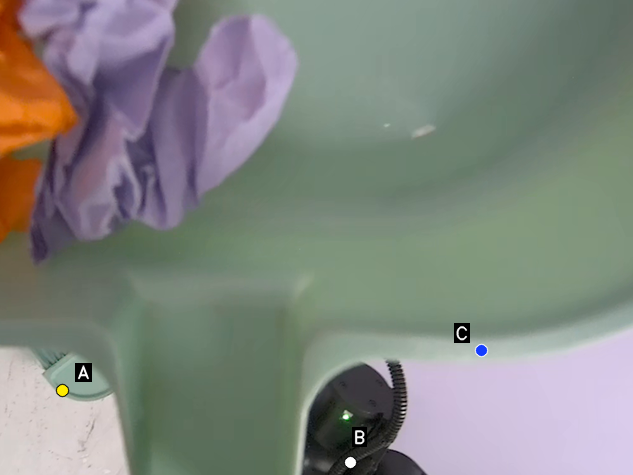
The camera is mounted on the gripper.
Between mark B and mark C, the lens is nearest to mark C.
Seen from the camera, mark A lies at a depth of 34.9 cm.
